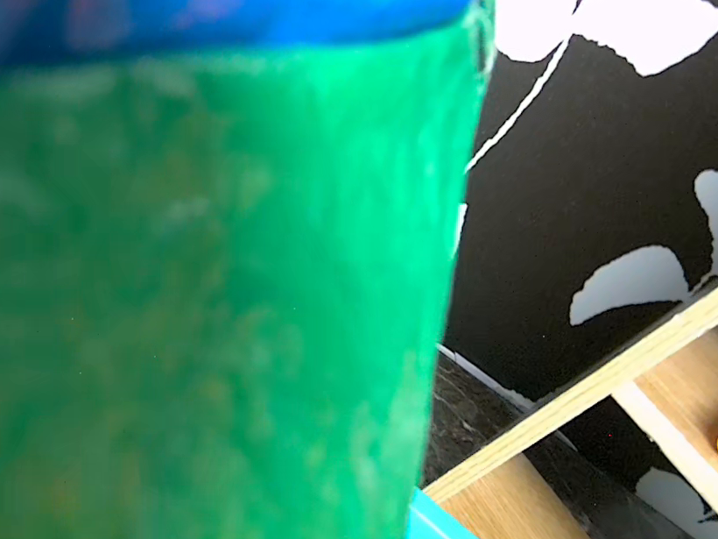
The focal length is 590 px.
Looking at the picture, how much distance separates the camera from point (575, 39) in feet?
1.562

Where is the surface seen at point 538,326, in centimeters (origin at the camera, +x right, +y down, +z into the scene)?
(14.6, 4.7, 58.7)

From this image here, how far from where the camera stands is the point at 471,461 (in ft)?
1.264

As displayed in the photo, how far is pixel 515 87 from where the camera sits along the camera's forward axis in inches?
19.48

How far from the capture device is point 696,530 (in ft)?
2.066

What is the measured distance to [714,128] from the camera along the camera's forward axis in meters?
0.495

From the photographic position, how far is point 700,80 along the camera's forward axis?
48.2cm

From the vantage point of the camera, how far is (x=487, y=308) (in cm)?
58.5

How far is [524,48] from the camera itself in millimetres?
481

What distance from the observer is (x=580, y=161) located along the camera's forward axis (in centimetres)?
51.5

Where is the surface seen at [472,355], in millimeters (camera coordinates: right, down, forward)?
(96, 76, 609)

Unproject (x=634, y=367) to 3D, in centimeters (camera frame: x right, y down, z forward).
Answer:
(12.0, 4.3, 32.3)
